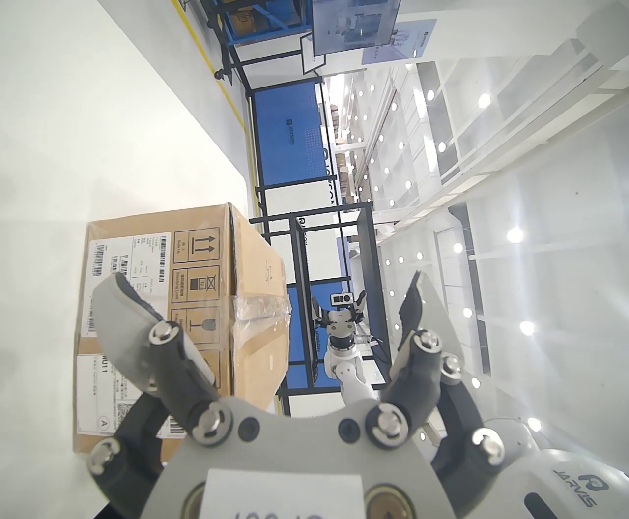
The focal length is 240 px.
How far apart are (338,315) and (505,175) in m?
5.424

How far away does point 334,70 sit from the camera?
10.489 ft

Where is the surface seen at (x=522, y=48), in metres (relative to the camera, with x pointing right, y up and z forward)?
(3.194, 3.106, 2.949)

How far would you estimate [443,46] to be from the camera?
297.8cm

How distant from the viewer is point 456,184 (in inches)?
171.10

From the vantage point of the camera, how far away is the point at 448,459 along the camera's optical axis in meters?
0.065

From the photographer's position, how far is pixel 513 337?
413.5 centimetres

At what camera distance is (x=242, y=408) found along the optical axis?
0.063 metres

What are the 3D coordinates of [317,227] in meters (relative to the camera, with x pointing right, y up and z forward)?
(0.101, 0.213, 1.395)

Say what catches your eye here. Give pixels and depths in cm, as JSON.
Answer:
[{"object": "storage rack", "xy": [243, 20], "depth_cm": 251.3}]

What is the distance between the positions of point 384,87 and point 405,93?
0.470m

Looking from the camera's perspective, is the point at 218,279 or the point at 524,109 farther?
the point at 524,109

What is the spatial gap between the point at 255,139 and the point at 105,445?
391.4 centimetres

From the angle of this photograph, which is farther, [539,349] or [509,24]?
[539,349]

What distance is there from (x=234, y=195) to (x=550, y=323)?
18.998 ft

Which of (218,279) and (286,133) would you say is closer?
(218,279)

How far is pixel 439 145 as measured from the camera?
4.503 m

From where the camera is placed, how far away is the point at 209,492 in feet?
0.153
